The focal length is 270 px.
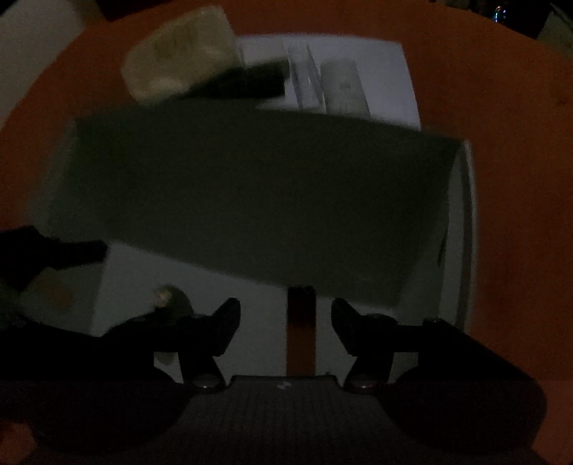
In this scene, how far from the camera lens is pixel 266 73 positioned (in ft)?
1.04

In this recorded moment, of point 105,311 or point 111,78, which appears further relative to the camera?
point 111,78

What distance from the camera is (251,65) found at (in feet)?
1.00

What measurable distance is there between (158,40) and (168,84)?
0.08 m

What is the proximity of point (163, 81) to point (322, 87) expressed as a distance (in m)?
0.22

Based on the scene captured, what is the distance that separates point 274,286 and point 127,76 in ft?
1.12

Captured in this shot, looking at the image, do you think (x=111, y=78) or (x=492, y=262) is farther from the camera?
(x=111, y=78)

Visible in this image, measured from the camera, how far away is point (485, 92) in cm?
31.2

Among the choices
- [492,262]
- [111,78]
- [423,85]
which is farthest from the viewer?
[111,78]

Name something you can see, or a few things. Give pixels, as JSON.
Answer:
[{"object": "white bin", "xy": [466, 222]}]

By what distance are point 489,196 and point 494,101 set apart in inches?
8.28

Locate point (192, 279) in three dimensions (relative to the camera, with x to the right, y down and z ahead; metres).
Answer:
(-0.104, 0.039, 0.270)

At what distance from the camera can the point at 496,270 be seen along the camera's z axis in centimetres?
24.4

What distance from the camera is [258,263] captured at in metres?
0.27

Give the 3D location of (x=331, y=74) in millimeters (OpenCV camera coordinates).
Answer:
(55, -225, 302)

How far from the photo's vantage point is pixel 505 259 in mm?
244

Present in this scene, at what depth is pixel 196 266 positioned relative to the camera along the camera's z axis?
0.27 m

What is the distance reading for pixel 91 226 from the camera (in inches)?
10.35
